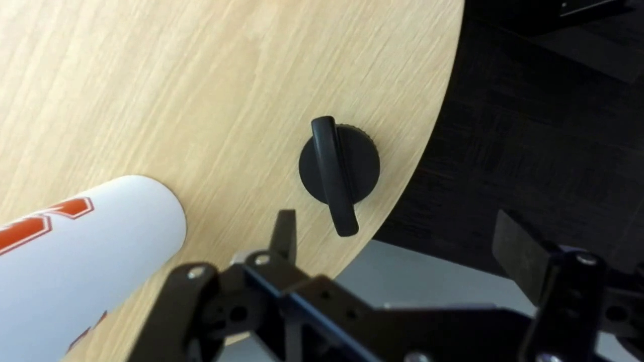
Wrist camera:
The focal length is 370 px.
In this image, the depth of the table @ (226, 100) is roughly 32.1 centimetres.
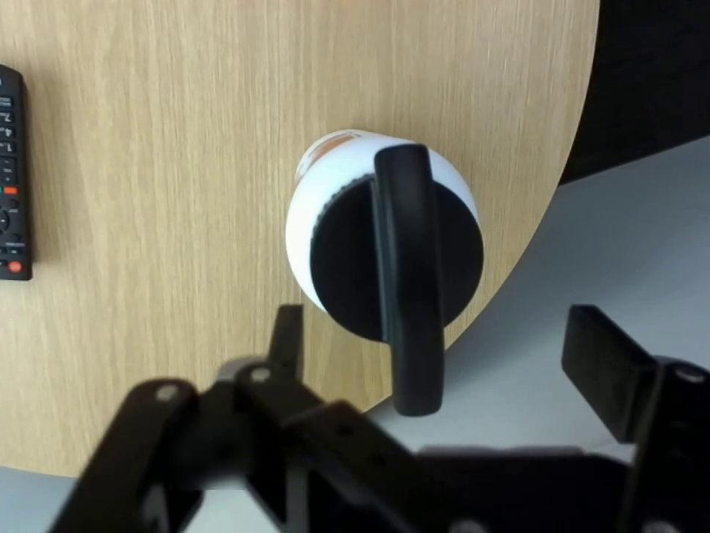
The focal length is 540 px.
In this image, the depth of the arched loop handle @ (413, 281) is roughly 16.9 centimetres.
